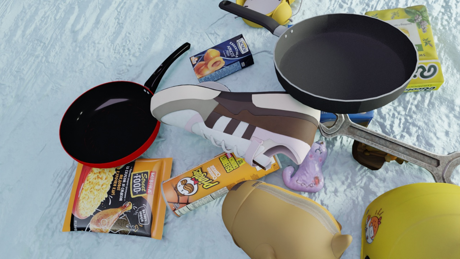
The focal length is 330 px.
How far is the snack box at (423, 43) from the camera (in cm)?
64.1
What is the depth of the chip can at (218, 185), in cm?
61.9
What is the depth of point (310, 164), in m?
0.592
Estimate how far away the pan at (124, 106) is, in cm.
72.4
